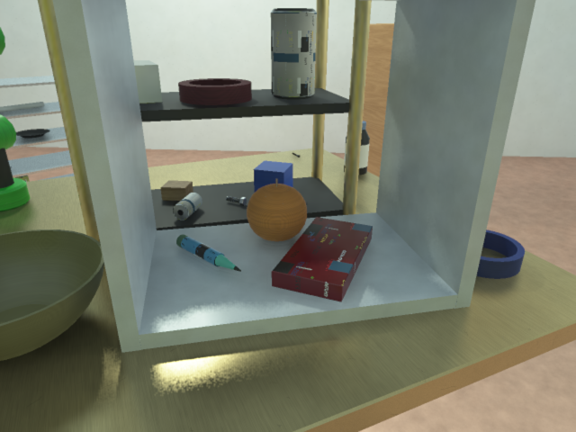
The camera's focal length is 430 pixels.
Say the depth of the spot at pixel (296, 76). A rough figure will do. Write numbers in words. -> Sixty-two centimetres
Estimate the depth separation of the marker at (205, 252) relative to the spot at pixel (478, 219). A rough figure will do. Write numbers in words. -> Nine centimetres
Is the block at (176, 190) set back farther from the camera than the box at (323, 259)? Yes or no? -> Yes
